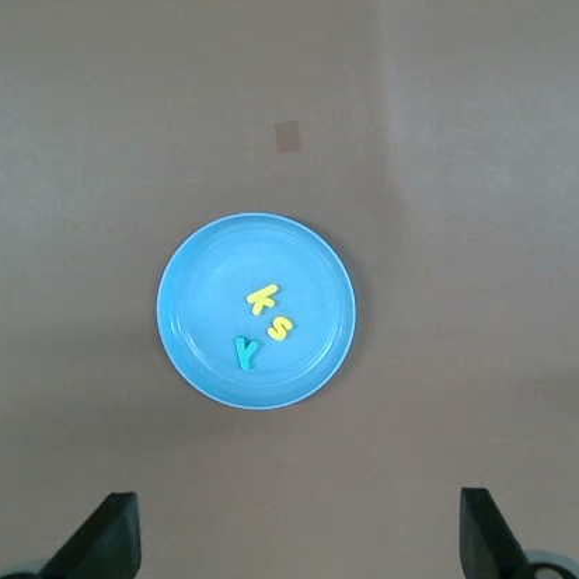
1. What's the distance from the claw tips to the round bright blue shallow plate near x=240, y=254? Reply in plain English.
About 41.1 centimetres from the round bright blue shallow plate near x=240, y=254.
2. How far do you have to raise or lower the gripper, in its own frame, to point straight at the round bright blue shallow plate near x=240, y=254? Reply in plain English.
The gripper's vertical error to the round bright blue shallow plate near x=240, y=254, expressed in its own frame, is 6.9 centimetres up.
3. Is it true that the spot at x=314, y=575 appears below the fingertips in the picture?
Yes.
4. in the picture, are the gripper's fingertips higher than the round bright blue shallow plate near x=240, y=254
No.
